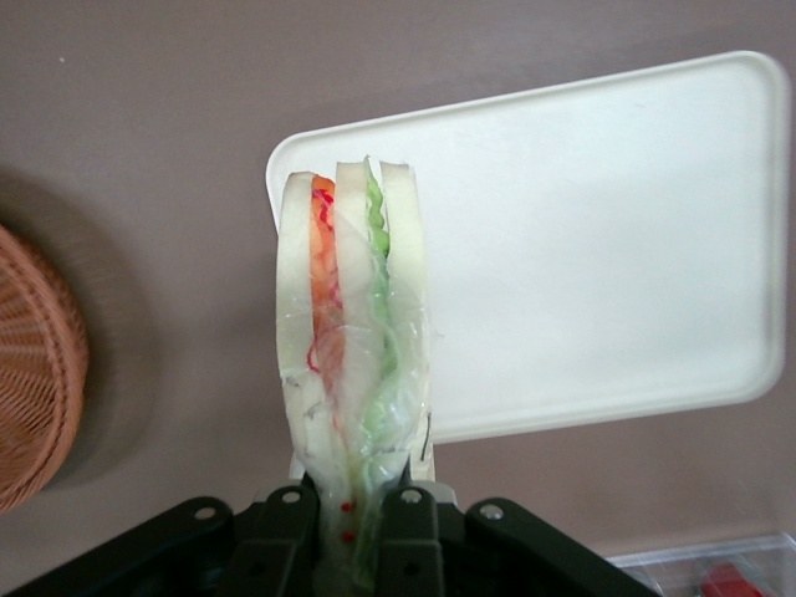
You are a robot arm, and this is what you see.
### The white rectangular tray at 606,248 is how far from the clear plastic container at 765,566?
33.2 centimeters

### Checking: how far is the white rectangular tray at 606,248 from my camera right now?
38.3 centimeters

